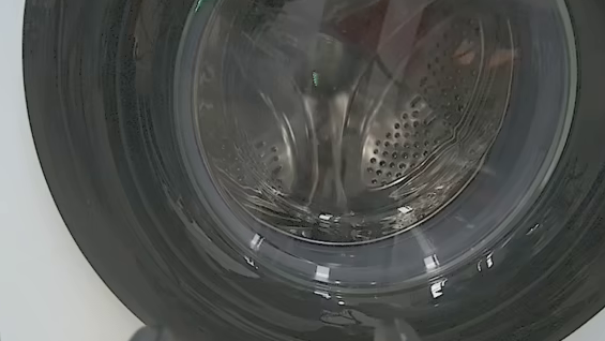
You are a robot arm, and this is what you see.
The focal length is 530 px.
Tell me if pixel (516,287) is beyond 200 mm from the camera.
yes
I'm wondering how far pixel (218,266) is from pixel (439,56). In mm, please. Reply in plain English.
228 mm or so.
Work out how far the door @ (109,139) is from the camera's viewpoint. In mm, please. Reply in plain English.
I'd estimate 360 mm.
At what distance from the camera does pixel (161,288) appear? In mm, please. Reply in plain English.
The camera is 393 mm from pixel (161,288).
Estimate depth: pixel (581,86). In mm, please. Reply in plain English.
Close to 372 mm.
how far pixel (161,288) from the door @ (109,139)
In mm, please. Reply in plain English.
~117 mm
